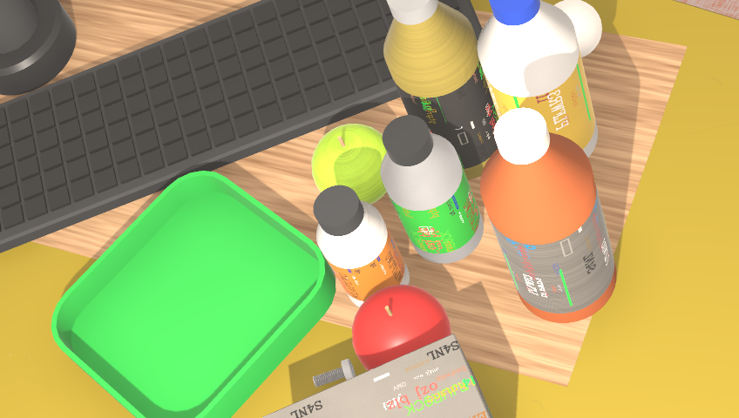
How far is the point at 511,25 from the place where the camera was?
91.1cm

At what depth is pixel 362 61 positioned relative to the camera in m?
1.100

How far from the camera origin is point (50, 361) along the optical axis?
1060 millimetres

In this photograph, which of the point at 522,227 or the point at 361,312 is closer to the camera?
the point at 522,227

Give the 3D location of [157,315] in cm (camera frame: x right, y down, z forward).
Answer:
(-15.1, 7.6, 105.3)

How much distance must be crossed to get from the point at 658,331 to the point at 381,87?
0.279m

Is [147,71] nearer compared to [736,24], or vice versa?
[736,24]

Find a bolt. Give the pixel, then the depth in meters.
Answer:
(335,374), 0.986 meters

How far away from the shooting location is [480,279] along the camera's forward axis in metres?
1.005

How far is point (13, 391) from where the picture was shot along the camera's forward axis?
41.57 inches

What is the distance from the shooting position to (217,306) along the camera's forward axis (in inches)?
41.10

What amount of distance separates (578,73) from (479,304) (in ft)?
0.551

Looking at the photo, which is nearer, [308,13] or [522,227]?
[522,227]

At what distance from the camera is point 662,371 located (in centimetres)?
94.0

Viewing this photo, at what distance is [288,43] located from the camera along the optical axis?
1131mm

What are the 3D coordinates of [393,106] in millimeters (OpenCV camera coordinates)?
(18, -76, 1094)

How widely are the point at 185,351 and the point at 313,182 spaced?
155mm

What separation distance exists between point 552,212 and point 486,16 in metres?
0.294
